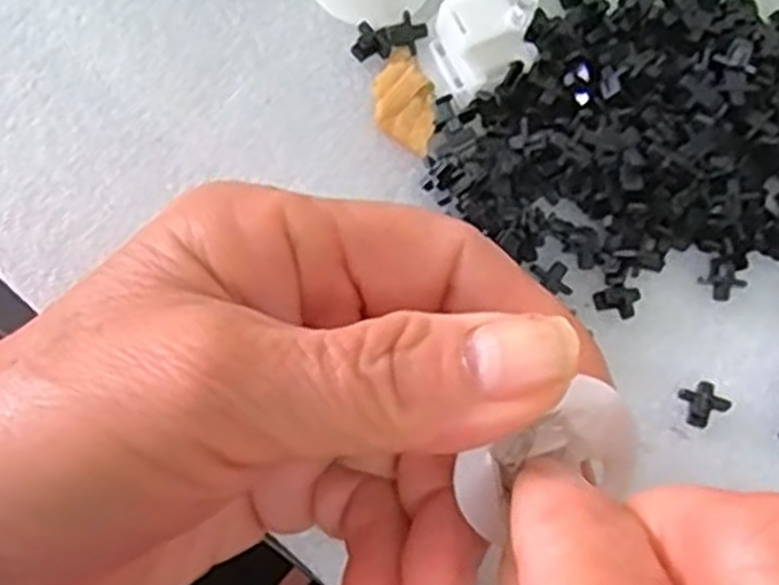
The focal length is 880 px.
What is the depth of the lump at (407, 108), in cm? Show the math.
Edges: (404, 47), (413, 154)
Actual size ≈ 2.7 cm
Size in the image = sqrt((413 - 404)^2 + (154 - 47)^2) = 107 px
Distance from the camera = focal length * actual size / size in the image = 880 * 2.7 / 107 = 22.2 cm
